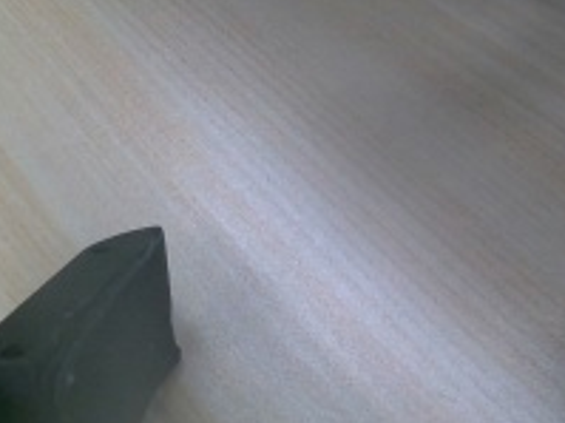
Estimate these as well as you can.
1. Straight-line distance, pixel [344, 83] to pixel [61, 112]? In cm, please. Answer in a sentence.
The actual distance between pixel [344, 83] and pixel [61, 112] is close to 5.9 cm.
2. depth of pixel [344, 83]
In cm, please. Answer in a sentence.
Pixel [344, 83] appears at a camera distance of 13.0 cm.
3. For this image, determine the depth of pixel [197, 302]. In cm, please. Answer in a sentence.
Pixel [197, 302] is at a depth of 10.9 cm.
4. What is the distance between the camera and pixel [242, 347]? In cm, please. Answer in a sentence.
Pixel [242, 347] appears at a camera distance of 10.3 cm.
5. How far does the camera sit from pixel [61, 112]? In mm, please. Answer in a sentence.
Pixel [61, 112] is at a depth of 134 mm.
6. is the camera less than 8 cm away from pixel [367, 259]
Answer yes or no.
No.
